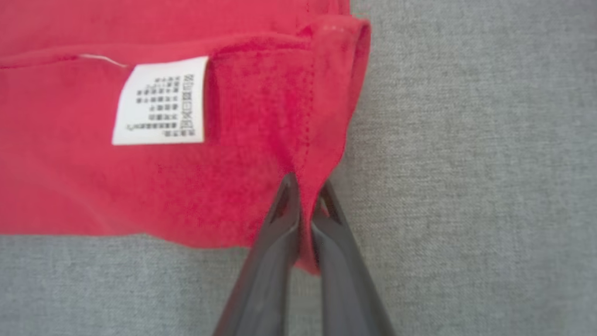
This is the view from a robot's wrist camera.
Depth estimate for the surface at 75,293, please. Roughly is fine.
approximately 11 cm
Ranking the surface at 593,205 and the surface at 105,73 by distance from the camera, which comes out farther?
the surface at 105,73
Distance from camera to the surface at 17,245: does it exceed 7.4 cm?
yes
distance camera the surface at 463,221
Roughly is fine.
approximately 10 cm
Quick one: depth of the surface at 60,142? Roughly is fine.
approximately 12 cm
